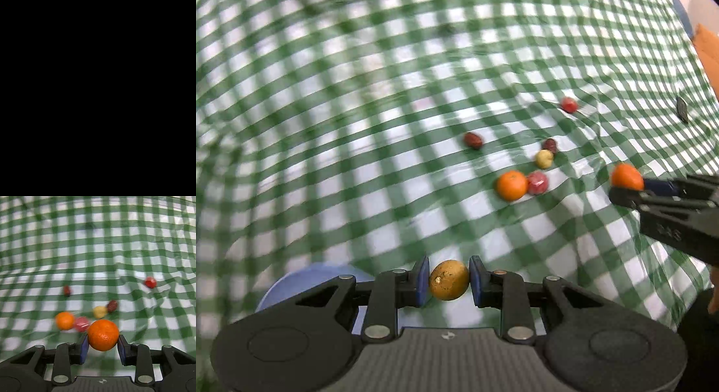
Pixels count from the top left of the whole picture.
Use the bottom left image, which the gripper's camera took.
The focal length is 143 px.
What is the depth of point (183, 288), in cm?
36.0
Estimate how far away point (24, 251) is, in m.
0.446
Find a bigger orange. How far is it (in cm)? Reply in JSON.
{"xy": [103, 335], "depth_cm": 13.5}
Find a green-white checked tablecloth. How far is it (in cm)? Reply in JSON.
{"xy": [123, 233], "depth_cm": 44.5}
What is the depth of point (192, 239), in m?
0.418
